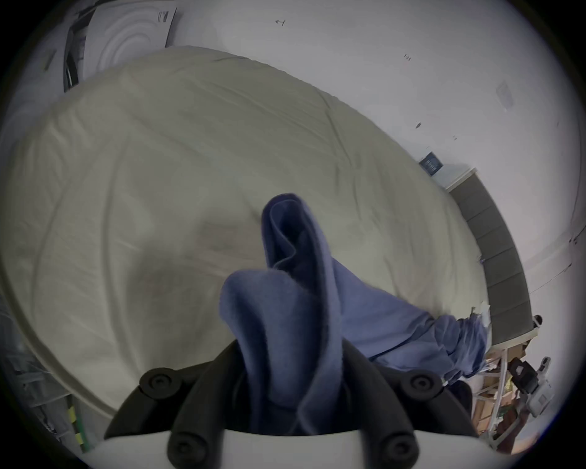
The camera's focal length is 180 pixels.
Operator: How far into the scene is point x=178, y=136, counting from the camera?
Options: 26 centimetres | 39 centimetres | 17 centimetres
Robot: 17 centimetres
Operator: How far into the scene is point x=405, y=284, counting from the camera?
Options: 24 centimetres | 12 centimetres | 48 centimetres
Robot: 24 centimetres
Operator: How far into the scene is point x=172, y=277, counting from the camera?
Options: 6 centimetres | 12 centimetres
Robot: 12 centimetres
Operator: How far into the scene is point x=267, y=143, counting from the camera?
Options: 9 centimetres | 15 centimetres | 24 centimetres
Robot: 24 centimetres
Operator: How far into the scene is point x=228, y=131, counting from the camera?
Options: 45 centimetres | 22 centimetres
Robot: 22 centimetres
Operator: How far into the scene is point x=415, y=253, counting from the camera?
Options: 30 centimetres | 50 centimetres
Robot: 30 centimetres
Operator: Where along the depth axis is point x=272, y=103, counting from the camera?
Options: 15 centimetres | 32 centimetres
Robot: 32 centimetres
